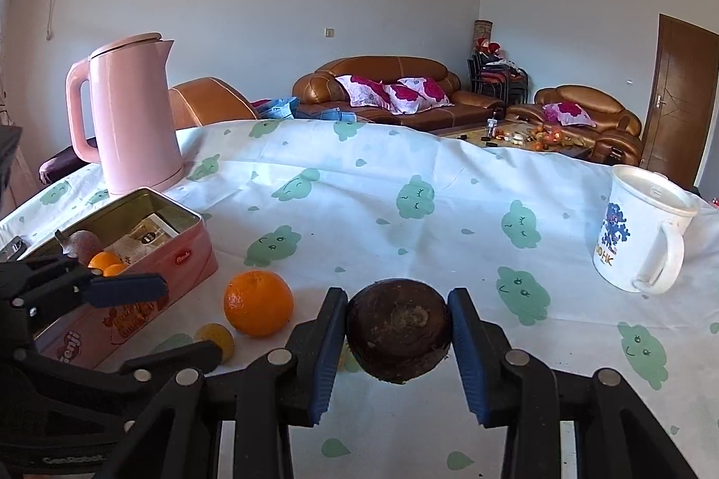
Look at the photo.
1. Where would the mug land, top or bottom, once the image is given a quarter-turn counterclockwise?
top
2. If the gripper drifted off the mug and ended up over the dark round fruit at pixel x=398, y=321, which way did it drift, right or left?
left
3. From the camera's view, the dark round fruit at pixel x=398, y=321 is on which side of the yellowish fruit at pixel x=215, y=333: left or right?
right
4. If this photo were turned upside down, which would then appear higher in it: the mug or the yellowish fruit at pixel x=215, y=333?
the yellowish fruit
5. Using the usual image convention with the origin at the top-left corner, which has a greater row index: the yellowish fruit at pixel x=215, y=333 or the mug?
the yellowish fruit
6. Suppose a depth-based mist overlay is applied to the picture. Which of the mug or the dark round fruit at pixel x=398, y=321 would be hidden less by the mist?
the dark round fruit
